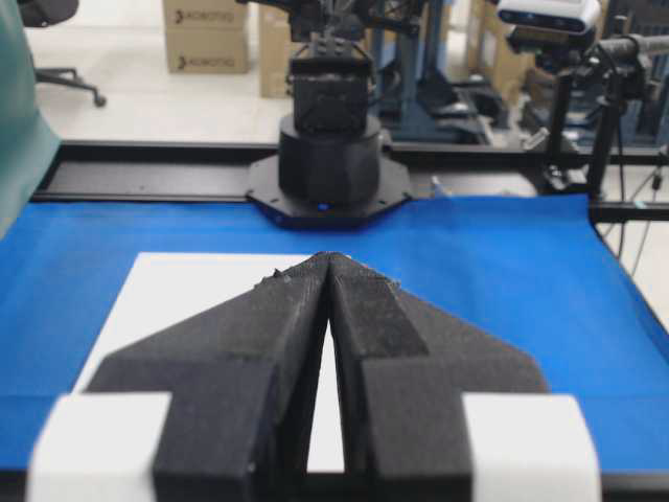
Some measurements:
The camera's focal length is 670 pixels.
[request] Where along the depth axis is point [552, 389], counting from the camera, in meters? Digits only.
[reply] 0.529
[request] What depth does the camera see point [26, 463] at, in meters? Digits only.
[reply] 0.457
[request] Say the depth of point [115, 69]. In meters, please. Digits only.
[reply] 4.325
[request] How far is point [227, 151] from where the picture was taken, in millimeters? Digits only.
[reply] 907
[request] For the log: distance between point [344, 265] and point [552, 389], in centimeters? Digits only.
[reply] 43.2
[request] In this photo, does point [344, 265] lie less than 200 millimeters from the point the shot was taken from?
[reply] Yes
